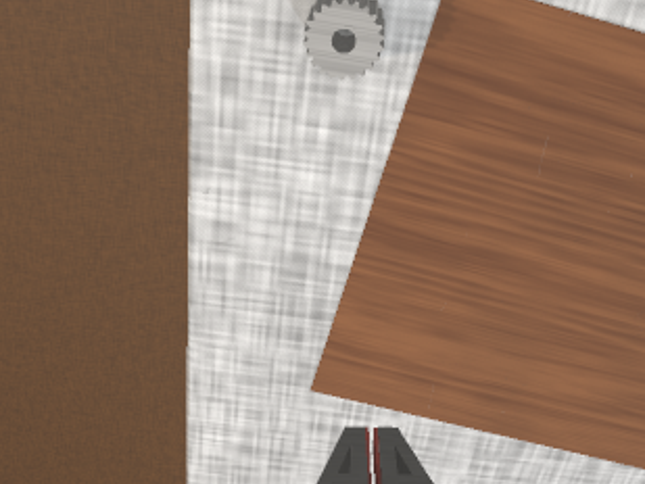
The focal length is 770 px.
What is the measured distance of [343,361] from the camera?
423mm

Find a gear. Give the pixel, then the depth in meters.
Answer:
(343, 46), 0.317 meters

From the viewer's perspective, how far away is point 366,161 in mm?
359

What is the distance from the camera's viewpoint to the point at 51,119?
1275mm

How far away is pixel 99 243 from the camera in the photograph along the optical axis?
139.6 cm

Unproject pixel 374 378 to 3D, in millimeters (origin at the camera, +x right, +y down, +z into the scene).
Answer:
(29, 77, 428)

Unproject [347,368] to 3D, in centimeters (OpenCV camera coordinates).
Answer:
(1.4, 7.1, 42.6)

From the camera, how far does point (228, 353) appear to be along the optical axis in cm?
42.7

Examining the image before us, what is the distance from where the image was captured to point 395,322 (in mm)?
406

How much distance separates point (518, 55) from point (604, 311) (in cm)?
14.6

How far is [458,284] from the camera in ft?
1.282

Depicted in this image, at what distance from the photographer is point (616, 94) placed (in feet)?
1.092
